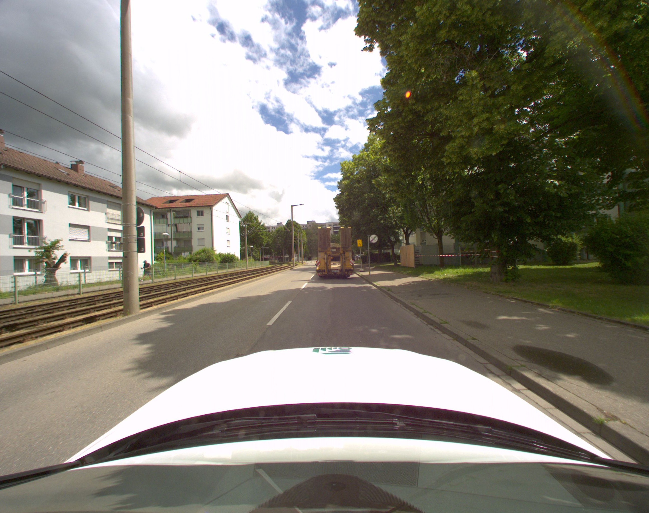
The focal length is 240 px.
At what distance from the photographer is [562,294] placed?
712cm

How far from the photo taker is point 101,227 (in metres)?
23.2

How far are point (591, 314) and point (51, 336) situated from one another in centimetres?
1130

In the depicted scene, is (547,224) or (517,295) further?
(547,224)

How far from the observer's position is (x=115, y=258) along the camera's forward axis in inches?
979

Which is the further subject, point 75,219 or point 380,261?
point 380,261

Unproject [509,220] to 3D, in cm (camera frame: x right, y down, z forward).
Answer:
(607, -116, 818)

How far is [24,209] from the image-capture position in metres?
17.7

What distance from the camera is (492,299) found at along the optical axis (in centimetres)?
696

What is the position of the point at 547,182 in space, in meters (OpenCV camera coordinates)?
(7.96, -2.61, 8.84)

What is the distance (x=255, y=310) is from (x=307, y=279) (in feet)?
32.0

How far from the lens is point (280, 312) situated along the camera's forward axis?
6.75 meters

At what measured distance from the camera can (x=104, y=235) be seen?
23529 mm

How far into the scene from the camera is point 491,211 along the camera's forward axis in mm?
7979

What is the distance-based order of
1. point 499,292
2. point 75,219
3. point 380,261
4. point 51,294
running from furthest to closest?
1. point 380,261
2. point 75,219
3. point 51,294
4. point 499,292

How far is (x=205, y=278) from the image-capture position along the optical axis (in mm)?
22039

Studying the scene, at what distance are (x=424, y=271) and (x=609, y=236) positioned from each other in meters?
8.61

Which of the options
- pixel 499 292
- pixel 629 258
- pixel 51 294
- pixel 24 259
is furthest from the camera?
pixel 24 259

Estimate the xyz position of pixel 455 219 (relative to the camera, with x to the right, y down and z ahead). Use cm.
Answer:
(456, -129, 879)

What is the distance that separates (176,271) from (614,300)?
2416cm

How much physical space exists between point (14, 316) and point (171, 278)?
12293 mm

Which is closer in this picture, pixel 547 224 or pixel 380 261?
pixel 547 224

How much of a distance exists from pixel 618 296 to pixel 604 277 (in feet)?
15.7
